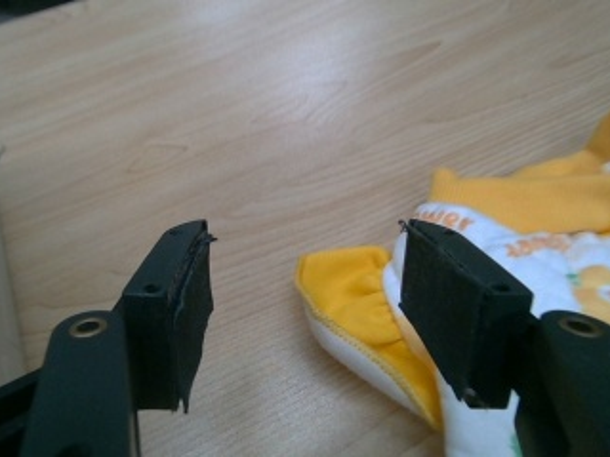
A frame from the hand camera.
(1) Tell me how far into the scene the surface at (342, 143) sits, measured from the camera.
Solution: About 21 centimetres
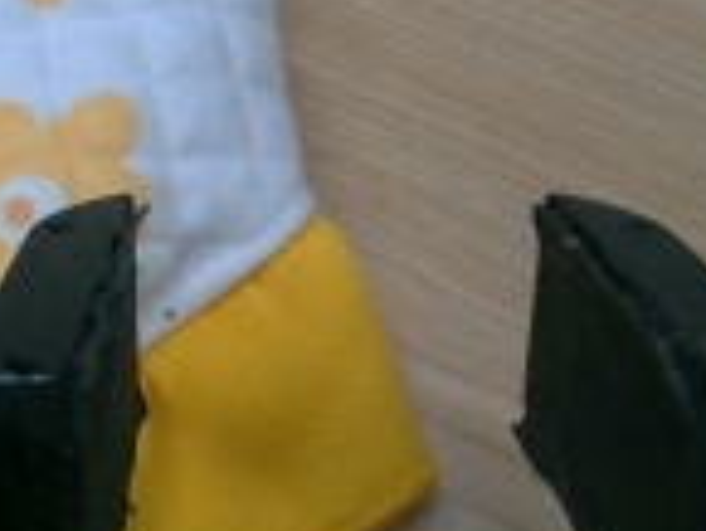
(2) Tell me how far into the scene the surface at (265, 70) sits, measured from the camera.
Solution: About 14 centimetres
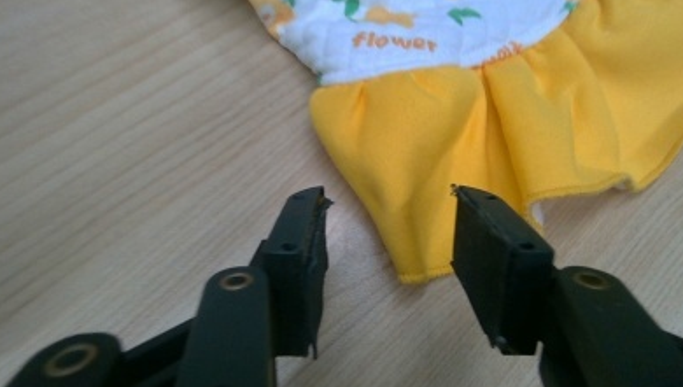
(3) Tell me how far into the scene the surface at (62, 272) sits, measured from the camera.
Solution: About 12 centimetres
